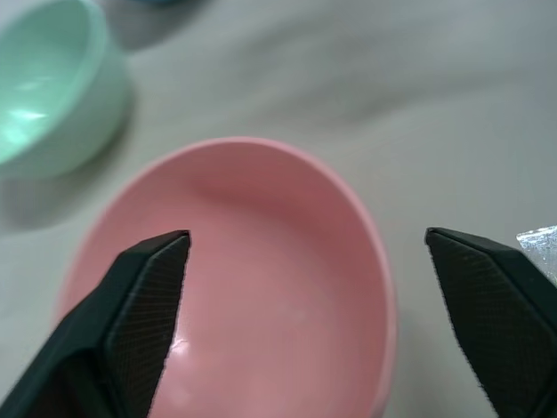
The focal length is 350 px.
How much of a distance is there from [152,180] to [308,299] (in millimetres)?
93

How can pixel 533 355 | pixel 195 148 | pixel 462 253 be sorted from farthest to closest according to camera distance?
pixel 195 148
pixel 462 253
pixel 533 355

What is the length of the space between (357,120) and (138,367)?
0.544ft

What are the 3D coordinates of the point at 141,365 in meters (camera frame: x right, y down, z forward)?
(-0.026, 0.030, 0.067)

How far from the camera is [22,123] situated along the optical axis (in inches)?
11.77

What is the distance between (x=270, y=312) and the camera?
0.171 metres

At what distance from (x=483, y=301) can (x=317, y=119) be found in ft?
0.486

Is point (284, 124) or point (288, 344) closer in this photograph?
point (288, 344)

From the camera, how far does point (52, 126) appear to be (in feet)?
0.729

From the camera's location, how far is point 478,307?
0.078 meters

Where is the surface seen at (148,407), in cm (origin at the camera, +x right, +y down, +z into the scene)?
(-2.7, 4.1, 7.1)

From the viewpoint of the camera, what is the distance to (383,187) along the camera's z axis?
0.564 feet

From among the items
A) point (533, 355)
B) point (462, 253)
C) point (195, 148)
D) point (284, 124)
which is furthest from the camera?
point (284, 124)

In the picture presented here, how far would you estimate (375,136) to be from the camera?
186 mm

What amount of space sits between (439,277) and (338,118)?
12.4cm

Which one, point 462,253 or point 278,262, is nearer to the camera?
point 462,253

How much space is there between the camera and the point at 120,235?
0.562 ft

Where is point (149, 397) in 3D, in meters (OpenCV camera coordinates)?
(-0.027, 0.039, 0.071)

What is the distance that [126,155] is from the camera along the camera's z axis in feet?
0.825

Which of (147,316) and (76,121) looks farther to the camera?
(76,121)

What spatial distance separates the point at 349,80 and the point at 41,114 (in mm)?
265

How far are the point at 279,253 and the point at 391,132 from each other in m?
0.086

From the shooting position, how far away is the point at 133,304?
64mm
